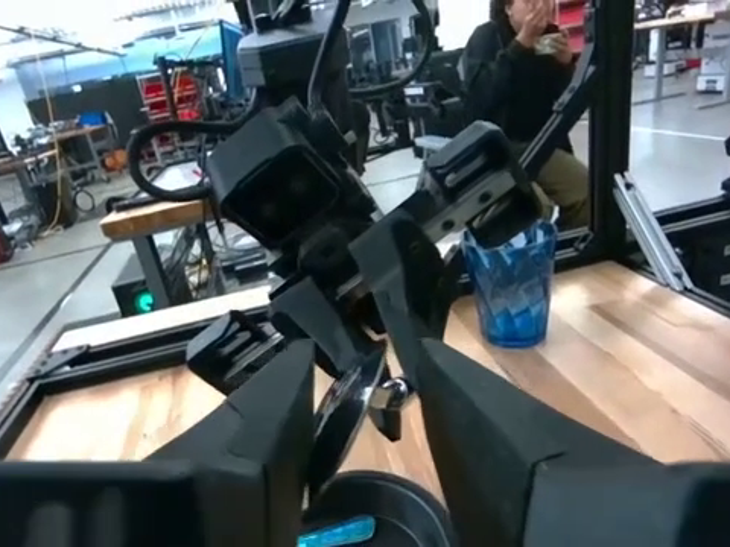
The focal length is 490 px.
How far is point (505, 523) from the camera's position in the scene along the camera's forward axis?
0.069 m

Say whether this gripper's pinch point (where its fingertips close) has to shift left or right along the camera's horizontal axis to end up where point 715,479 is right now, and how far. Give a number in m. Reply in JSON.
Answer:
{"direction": "right", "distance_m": 0.024}

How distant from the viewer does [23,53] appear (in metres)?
4.443

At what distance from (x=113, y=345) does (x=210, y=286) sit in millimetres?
1666

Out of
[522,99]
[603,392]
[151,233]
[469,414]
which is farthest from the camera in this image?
[522,99]

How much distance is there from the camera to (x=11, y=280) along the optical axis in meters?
3.796

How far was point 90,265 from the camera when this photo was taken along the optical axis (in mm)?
3787

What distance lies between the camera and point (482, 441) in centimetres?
7.5

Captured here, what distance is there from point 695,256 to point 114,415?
29.15 inches

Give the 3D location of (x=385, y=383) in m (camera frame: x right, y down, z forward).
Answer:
(0.007, 0.040, 0.181)

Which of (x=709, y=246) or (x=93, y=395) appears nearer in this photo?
(x=93, y=395)

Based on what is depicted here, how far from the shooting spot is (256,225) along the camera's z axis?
237 millimetres

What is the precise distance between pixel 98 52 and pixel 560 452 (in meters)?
5.709

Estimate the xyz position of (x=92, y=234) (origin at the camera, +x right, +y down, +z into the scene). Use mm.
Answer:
(-2714, -385, 4681)

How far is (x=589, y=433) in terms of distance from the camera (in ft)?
0.221

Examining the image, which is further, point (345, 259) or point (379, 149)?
point (379, 149)

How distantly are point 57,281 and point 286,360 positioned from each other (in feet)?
13.762

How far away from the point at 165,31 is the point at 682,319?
5415 millimetres

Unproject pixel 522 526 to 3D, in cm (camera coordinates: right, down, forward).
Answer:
(2.0, 3.3, 6.5)

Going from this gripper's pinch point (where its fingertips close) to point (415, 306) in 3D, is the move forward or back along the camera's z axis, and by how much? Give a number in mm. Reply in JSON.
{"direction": "forward", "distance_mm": 104}

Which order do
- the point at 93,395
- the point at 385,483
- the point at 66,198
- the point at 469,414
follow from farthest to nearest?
the point at 66,198 → the point at 93,395 → the point at 385,483 → the point at 469,414

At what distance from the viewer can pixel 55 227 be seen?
5052 millimetres

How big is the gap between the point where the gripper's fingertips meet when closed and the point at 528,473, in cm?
5.1

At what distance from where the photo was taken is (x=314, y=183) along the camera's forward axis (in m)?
0.234

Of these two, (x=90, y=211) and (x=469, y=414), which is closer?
(x=469, y=414)

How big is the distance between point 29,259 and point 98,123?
168.8 centimetres

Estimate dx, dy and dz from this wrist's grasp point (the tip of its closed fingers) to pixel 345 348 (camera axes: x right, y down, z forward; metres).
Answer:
(-0.010, 0.012, 0.099)
